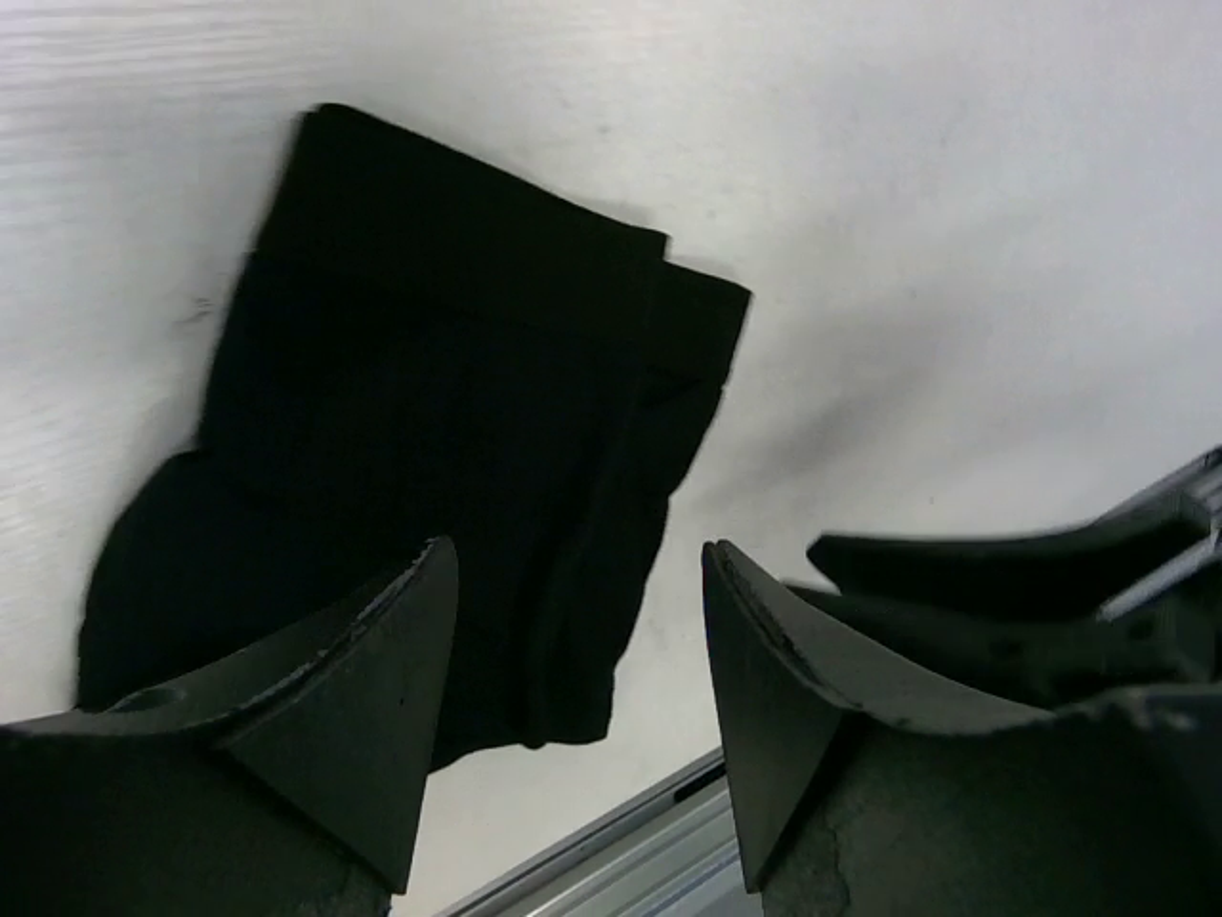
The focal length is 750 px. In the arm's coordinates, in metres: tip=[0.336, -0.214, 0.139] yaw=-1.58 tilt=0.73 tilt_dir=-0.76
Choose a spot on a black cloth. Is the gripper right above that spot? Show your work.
Black cloth: pixel (468, 358)
Spot straight below the gripper: (420, 414)
Error right in the picture ≈ 0.018 m
Error up in the picture ≈ 0.016 m
Picture right, in the arm's axes = (cos(yaw), sin(yaw)) = (cos(-1.58), sin(-1.58)) = (-0.009, -1.000)
Picture up, in the arm's axes = (-sin(yaw), cos(yaw)) = (1.000, -0.009)
Move = error right × picture right + error up × picture up = 0.018 × (-0.009, -1.000) + 0.016 × (1.000, -0.009) = (0.016, -0.018) m
Target = tip + move = (0.336, -0.214) + (0.016, -0.018) = (0.352, -0.232) m
Length of the move = √(0.016² + (-0.018)²) = 0.024 m
Lined up (within 0.02 m)? 0.024 ≥ 0.02, so no
